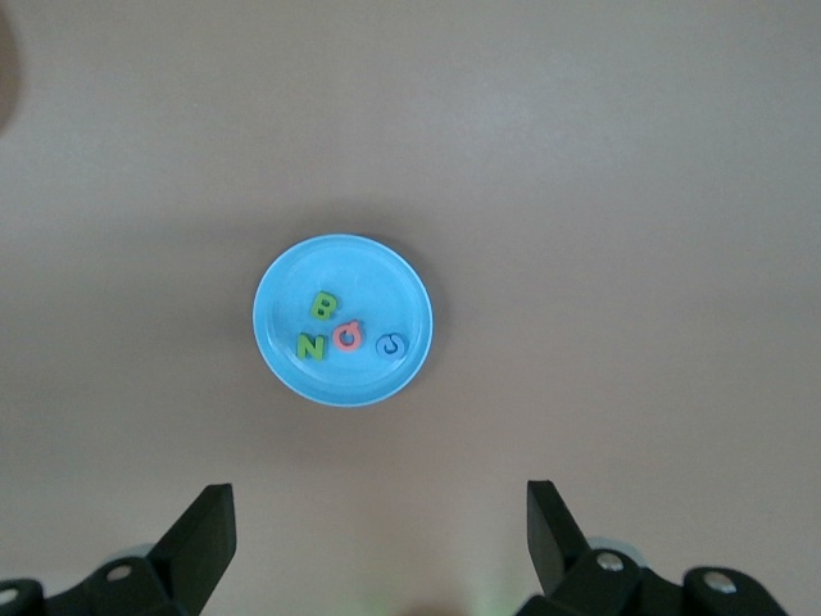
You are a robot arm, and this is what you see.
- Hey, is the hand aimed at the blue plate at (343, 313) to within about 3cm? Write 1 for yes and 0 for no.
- 0
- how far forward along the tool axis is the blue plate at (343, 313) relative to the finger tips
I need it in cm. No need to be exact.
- 40cm from the fingertips.
